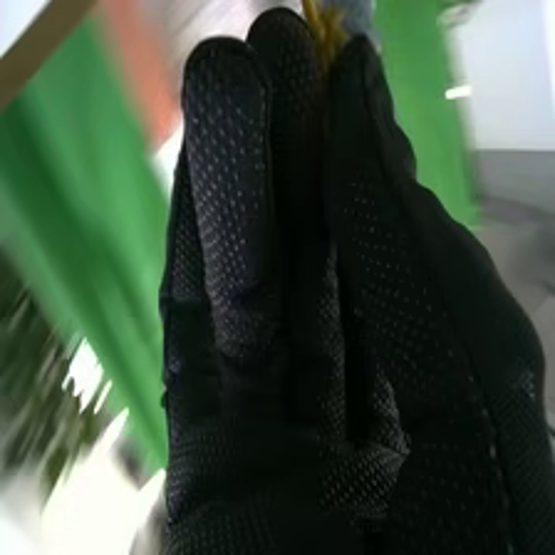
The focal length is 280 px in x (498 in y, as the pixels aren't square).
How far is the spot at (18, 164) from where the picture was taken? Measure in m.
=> About 1.208 m.
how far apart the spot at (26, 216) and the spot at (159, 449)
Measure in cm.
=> Looks like 88.0 cm.
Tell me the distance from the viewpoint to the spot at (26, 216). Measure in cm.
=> Somewhere near 123.3 cm.
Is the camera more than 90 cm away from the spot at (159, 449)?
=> Yep
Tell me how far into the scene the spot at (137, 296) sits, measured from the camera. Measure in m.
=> Its depth is about 1.399 m.
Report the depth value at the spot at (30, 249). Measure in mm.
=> Somewhere near 1249 mm.
